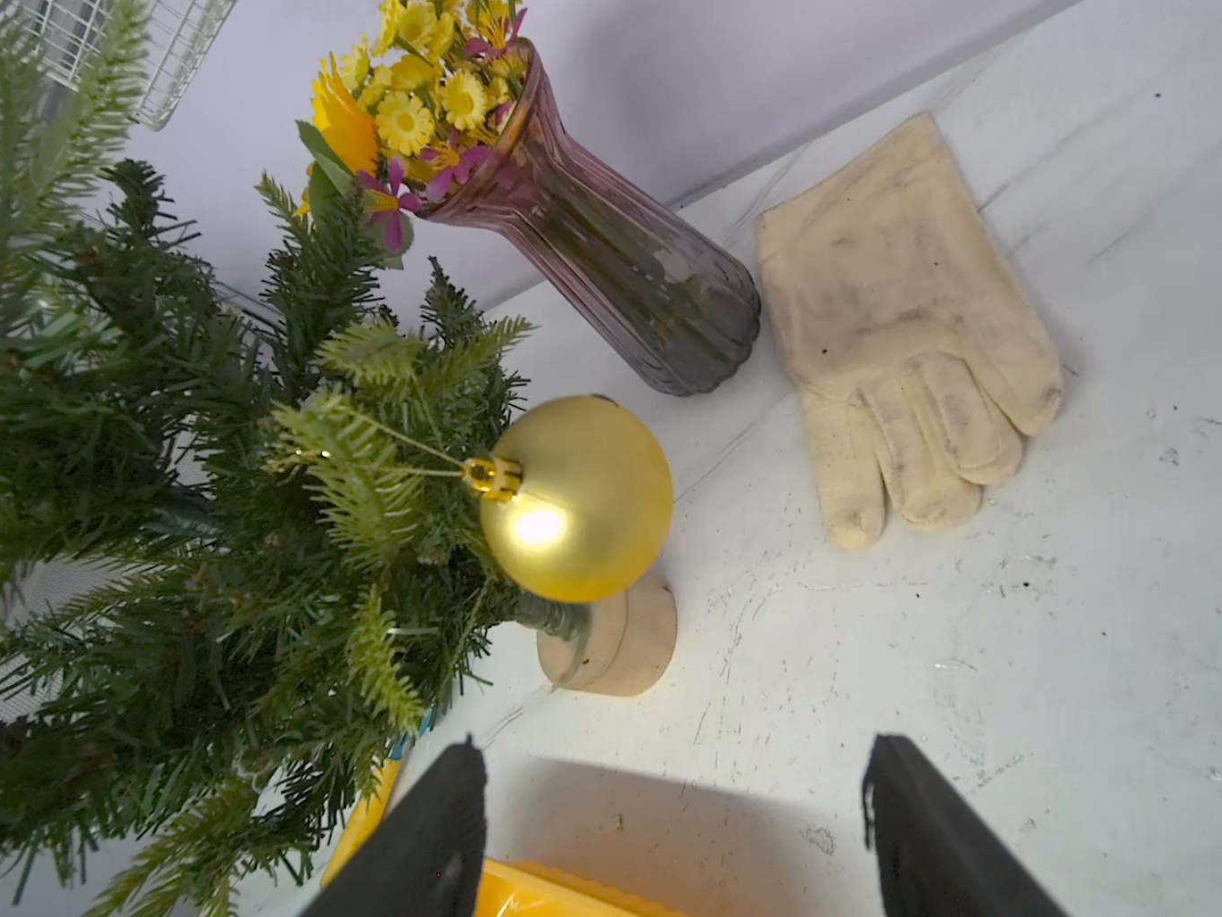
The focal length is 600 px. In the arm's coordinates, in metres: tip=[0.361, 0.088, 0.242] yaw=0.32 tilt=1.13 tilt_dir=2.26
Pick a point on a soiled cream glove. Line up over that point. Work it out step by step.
Soiled cream glove: pixel (909, 325)
Where the gripper would land: (998, 807)
Offset right in the image ≈ 0.012 m, ignoring height (the point only appears left of the landing spot because of the viewpoint)
Offset up in the image ≈ 0.221 m
Image right, in the arm's axes = (cos(yaw), sin(yaw)) = (cos(0.32), sin(0.32)) = (0.949, 0.315)
Image up, in the arm's axes = (-sin(yaw), cos(yaw)) = (-0.315, 0.949)
Move = offset right · image right + offset up · image up = 0.012 · (0.949, 0.315) + 0.221 · (-0.315, 0.949) = (-0.058, 0.214) m
New position = tip + move = (0.361, 0.088) + (-0.058, 0.214) = (0.303, 0.302) m
Length of the move = √((-0.058)² + 0.214²) = 0.222 m
Lined up already (within 0.02 m)? 0.222 ≥ 0.02, so no
